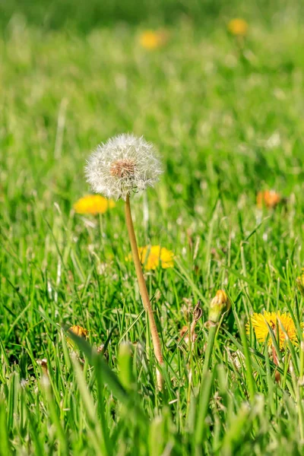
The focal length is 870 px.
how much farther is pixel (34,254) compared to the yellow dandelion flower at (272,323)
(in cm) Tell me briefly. Approximately 17.0 centimetres.
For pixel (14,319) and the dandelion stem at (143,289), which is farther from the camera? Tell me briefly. Looks like pixel (14,319).
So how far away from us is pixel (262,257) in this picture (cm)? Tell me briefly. Roughly 69.8 centimetres from the viewpoint.
